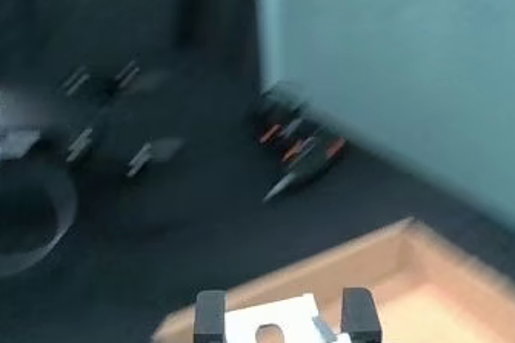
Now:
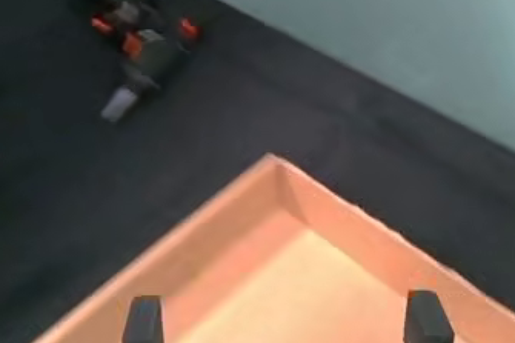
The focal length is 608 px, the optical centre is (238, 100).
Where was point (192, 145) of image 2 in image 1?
[334, 224]
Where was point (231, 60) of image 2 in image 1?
[367, 176]
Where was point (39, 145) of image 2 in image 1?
[216, 206]
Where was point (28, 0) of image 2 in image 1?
[210, 117]
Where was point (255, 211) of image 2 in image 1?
[385, 267]
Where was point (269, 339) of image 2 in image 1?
out of view
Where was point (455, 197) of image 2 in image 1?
out of view
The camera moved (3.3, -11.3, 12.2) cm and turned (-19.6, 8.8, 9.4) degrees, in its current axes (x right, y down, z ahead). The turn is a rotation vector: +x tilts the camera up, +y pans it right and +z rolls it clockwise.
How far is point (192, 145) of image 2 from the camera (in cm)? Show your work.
Same point in image 1: (334, 224)
Lens distortion: small
With the camera's turn undone = (334, 224) rotated by (19.6, -8.8, -9.4) degrees = (241, 5)
Disparity in y = 5 - 145 = -140 px
Pixels from centre = 5 - 100 = -95 px
Depth = (focal length * move down - pixels from centre * move ahead) / disparity = (608 * (-11.3) - (-95) * 12.2) / (-140) = (-6870.4 - (-1159)) / (-140) = -5711.4 / (-140) = 40.8 cm
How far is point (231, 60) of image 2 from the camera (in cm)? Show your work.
Same point in image 1: (367, 176)
Lens distortion: small
With the camera's turn undone = (367, 176) rotated by (19.6, -8.8, -9.4) degrees = (266, -48)
Disparity in y = -48 - 60 = -108 px
Pixels from centre = -48 - 100 = -148 px
Depth = (focal length * move down - pixels from centre * move ahead) / disparity = (608 * (-11.3) - (-148) * 12.2) / (-108) = (-6870.4 - (-1805.6)) / (-108) = -5064.8 / (-108) = 46.9 cm
